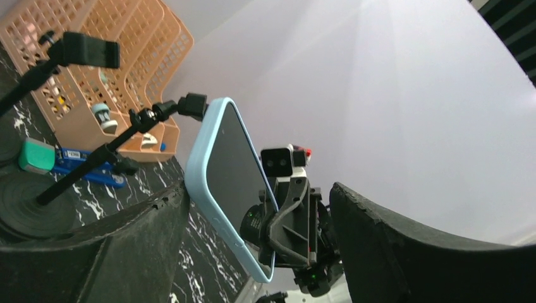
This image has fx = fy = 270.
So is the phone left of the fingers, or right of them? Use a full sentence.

To line up with the phone, the gripper must shift left.

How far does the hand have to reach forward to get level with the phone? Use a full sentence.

Along the gripper's pointing direction, the phone lies ahead of the fingertips by 0.3 in.

